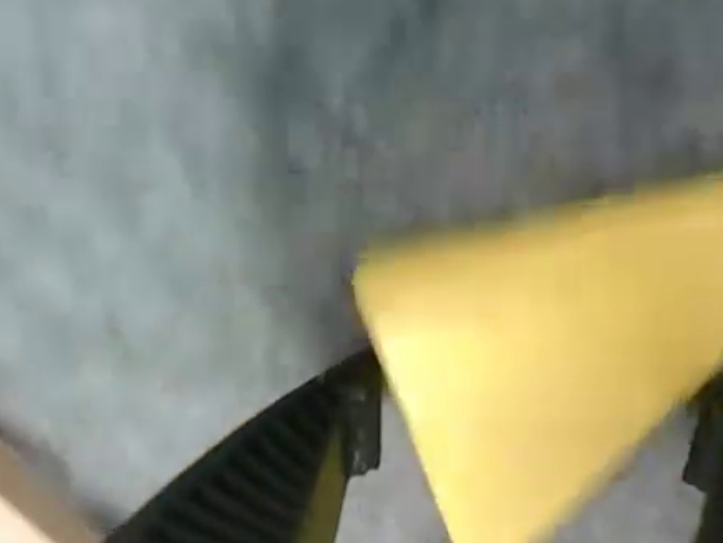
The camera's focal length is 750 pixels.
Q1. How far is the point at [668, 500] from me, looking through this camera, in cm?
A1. 12.9 cm

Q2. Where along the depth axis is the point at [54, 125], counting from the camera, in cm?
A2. 10.0 cm

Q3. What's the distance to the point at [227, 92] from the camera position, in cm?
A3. 9.5 cm

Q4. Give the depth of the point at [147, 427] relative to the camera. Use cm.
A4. 13.0 cm

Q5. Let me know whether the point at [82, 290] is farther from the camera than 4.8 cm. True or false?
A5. true

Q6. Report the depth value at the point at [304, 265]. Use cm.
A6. 10.8 cm

